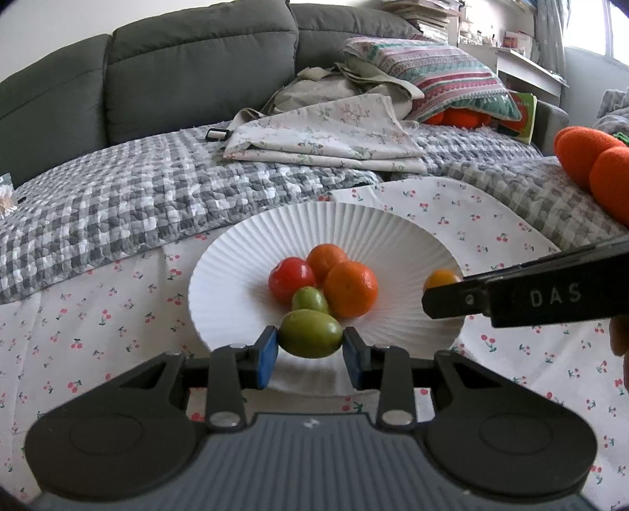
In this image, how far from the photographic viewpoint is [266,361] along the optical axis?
0.367ft

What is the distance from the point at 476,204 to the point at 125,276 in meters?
0.425

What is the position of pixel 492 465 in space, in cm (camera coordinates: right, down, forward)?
(3.6, 4.0, 3.9)

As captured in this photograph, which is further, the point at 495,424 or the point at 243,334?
the point at 243,334

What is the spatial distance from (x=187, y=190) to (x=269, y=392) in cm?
26.4

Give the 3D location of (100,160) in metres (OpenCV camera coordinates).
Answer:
(-0.475, -0.234, 0.506)

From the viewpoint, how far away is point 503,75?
963 millimetres

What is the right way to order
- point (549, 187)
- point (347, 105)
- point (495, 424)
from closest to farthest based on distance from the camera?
point (495, 424), point (549, 187), point (347, 105)

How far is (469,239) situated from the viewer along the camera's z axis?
0.956ft

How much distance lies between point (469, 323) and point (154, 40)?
96.3 cm

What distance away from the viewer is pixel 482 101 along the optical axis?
508 millimetres

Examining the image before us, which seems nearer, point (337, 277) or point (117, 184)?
point (337, 277)

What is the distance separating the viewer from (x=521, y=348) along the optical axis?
7.27 inches

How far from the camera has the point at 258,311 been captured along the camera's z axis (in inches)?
8.51

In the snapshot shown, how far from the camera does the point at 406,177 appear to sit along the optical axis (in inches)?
15.65

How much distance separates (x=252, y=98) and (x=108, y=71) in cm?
46.5

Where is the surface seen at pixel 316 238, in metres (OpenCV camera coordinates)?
(0.006, -0.025, 0.281)

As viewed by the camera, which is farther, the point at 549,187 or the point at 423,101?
the point at 423,101

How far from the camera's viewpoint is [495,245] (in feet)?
0.908

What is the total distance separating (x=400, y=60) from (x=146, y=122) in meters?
0.647

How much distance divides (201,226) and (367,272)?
19.9 cm

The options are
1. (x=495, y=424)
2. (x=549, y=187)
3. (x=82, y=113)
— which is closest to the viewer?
(x=495, y=424)

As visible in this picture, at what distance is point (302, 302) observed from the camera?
0.653 feet
